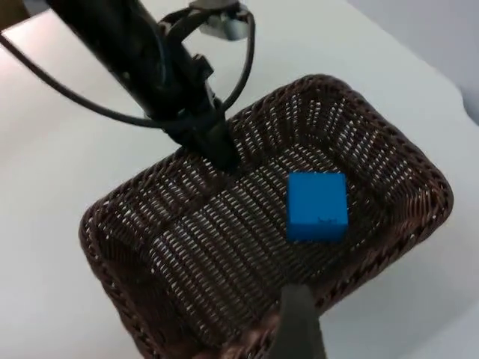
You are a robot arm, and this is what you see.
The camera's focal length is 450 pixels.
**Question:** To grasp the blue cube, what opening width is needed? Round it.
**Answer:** 2 inches.

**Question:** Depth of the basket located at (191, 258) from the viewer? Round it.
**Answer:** 19 inches.

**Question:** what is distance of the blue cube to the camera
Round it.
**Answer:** 18 inches.

